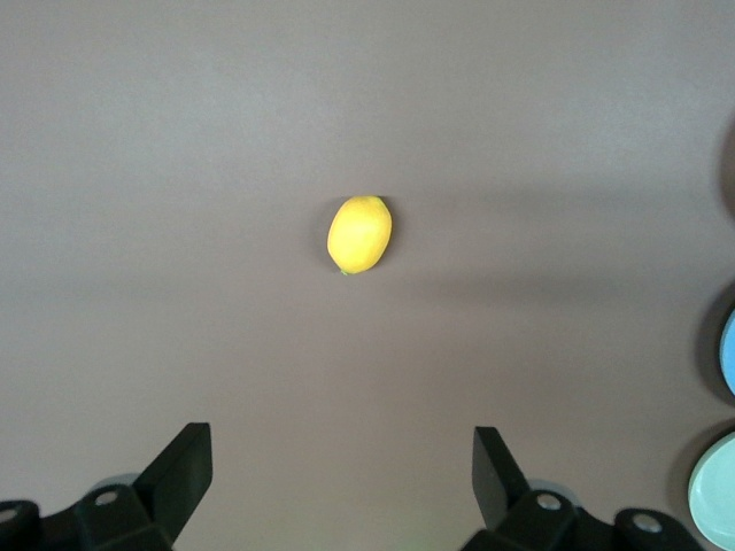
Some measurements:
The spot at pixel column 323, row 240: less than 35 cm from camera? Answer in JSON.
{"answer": false}
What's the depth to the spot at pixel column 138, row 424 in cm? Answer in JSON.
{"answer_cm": 58.3}
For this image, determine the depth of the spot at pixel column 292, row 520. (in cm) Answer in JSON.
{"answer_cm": 61.6}
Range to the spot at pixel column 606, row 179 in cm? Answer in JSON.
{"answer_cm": 48.1}
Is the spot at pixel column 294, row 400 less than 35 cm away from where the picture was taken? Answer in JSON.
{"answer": false}
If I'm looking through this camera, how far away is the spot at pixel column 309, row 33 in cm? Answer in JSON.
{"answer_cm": 45.3}
